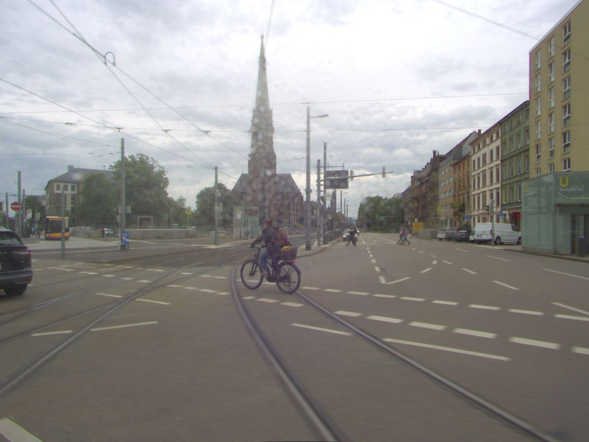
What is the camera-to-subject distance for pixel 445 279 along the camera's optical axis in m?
10.2

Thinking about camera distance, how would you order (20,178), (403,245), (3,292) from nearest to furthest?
(3,292) < (403,245) < (20,178)

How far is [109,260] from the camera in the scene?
54.0ft

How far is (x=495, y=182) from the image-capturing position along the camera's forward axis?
56.7m

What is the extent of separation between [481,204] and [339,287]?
6191 cm

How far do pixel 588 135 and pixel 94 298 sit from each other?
42.2 meters

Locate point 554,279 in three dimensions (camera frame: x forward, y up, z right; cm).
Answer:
(1036, -164, 752)

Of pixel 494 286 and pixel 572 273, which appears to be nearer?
pixel 494 286

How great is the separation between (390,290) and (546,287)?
402 centimetres

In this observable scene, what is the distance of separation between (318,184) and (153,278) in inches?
825

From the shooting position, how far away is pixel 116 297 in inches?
315

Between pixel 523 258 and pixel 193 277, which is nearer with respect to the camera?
pixel 193 277

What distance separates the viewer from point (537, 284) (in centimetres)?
941

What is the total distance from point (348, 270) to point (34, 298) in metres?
9.12

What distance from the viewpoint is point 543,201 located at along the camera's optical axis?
2010cm

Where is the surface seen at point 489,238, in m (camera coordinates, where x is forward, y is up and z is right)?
(32.32, -1.54, 17.54)

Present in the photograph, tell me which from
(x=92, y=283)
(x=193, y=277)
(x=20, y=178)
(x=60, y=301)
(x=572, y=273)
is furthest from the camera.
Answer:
(x=20, y=178)

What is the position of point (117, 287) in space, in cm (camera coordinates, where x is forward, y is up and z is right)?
(916, -163, -446)

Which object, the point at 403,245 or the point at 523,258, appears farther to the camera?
the point at 403,245

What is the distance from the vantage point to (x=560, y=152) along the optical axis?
38.4 meters

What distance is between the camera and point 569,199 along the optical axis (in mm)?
17866

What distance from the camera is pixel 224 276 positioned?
11431 millimetres

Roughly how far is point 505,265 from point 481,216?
176ft
